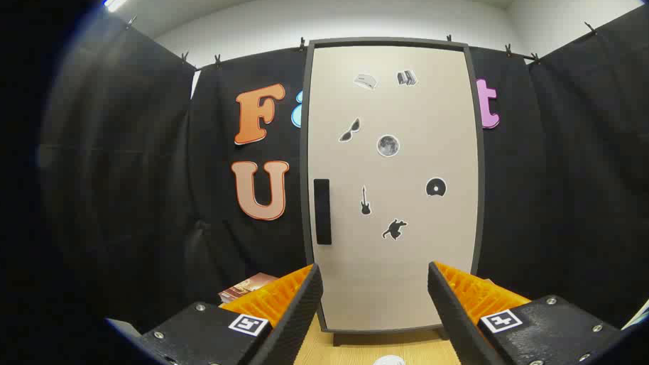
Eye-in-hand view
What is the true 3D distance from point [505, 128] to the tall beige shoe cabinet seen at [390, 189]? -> Approx. 881mm.
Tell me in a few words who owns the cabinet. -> Can't tell from the photo.
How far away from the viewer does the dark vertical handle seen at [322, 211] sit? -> Approx. 432mm.
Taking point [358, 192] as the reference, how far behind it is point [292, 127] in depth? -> Approx. 581mm.
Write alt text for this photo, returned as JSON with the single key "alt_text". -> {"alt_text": "A gripper with orange fingertips in front of a pale door decorated with black-and-white stickers, with dark curtains and colorful letters behind it."}
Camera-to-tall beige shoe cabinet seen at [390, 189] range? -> Approx. 417mm.
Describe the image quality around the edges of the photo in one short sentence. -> The corners on the left and lower right are darkened, and the wide lens makes the view look curved.
